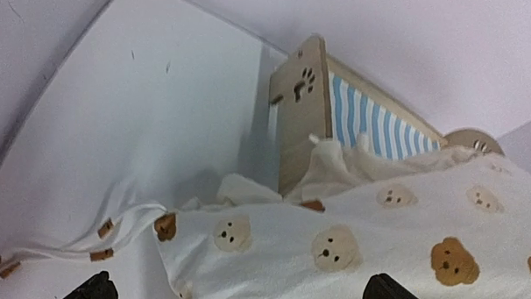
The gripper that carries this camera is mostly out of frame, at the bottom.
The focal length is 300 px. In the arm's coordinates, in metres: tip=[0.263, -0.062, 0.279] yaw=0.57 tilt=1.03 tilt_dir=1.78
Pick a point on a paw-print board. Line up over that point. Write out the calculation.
Paw-print board: pixel (301, 113)
Going straight down, the gripper lands at: (120, 283)
Gap right in the image ≈ 0.204 m
Gap up in the image ≈ 0.244 m
Image right, in the arm's axes = (cos(yaw), sin(yaw)) = (cos(0.57), sin(0.57)) = (0.842, 0.540)
Image up, in the arm's axes = (-sin(yaw), cos(yaw)) = (-0.540, 0.842)
Move = gap right × image right + gap up × image up = 0.204 × (0.842, 0.540) + 0.244 × (-0.540, 0.842) = (0.040, 0.316) m
Target = tip + move = (0.263, -0.062) + (0.040, 0.316) = (0.303, 0.254) m
Distance to move = √(0.040² + 0.316²) = 0.319 m
Lined up before moving (within 0.02 m)? 0.319 ≥ 0.02, so no
